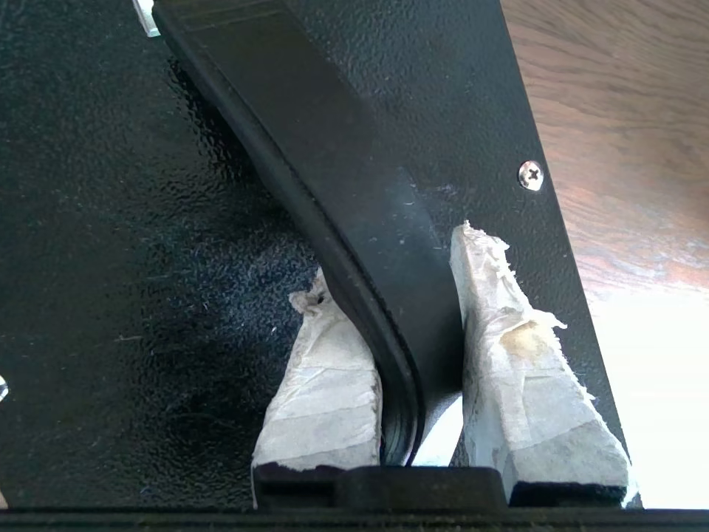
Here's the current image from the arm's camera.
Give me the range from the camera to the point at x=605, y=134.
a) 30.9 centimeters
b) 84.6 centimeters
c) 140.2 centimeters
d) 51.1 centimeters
d

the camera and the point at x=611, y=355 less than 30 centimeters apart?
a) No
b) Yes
a

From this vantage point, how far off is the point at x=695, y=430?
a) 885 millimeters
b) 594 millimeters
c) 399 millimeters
b

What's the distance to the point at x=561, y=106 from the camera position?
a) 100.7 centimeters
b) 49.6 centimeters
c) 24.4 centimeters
b

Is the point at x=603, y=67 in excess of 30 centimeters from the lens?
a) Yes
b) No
a

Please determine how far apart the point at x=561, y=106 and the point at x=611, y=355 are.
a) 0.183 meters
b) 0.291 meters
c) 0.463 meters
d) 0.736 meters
b

